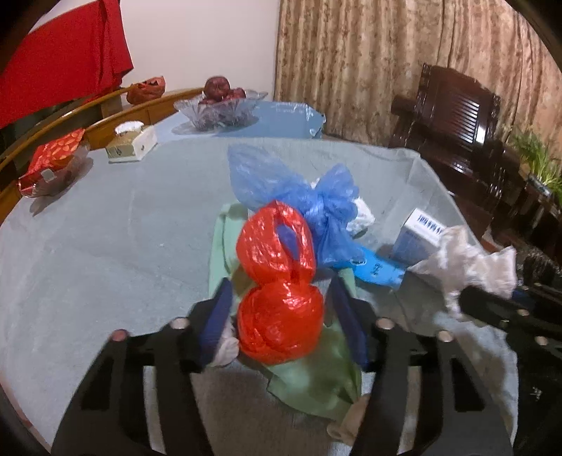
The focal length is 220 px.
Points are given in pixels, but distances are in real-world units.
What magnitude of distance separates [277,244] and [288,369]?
76mm

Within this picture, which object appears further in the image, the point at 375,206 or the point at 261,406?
the point at 375,206

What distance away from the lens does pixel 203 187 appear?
29.5 centimetres

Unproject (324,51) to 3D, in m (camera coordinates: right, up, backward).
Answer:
(0.409, 1.766, -1.551)

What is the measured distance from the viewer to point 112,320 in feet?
0.457

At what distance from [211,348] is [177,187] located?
0.282 m

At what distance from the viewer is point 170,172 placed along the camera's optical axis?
33.4 cm

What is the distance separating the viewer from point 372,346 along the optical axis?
66mm

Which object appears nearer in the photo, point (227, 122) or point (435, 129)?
point (227, 122)

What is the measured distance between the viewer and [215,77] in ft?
1.505

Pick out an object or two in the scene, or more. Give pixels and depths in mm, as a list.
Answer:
- green bag [316,378]: 104 mm
- blue packet [376,270]: 184 mm
- knotted red plastic bag [281,316]: 100 mm
- tissue box [131,143]: 359 mm
- fruit bowl [221,108]: 445 mm
- blue plastic bag [299,188]: 159 mm

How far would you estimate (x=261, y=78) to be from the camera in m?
1.906

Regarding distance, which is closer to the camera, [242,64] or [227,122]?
[227,122]

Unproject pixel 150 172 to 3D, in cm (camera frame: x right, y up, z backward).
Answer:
(-24.6, 10.8, -33.9)

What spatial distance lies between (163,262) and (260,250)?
0.140 m

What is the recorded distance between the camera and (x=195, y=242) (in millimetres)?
216

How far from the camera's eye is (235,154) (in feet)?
0.508

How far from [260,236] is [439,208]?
0.279 metres
